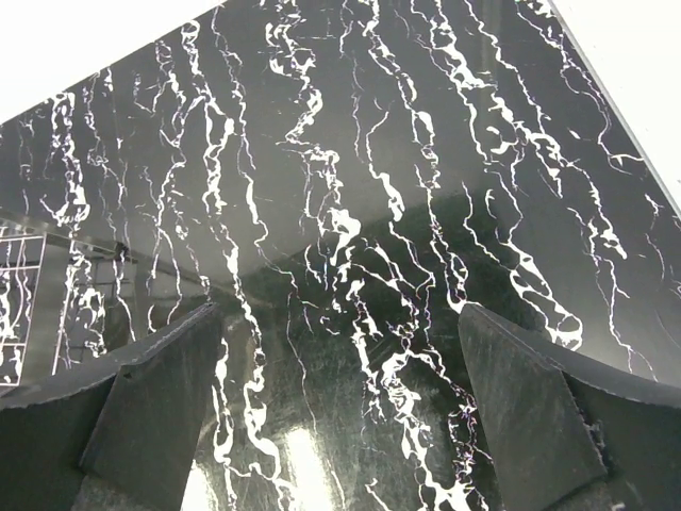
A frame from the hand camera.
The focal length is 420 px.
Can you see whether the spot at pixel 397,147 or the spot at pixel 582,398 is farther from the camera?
the spot at pixel 397,147

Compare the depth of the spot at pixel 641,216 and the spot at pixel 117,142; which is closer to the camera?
I'd say the spot at pixel 641,216.

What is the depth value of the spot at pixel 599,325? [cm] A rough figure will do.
That's 33 centimetres.

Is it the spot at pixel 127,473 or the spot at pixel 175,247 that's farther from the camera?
The spot at pixel 175,247 is more distant.

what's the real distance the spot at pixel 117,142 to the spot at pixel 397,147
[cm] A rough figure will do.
Looks like 36 centimetres.

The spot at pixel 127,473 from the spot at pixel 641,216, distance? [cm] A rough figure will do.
Approximately 39 centimetres.

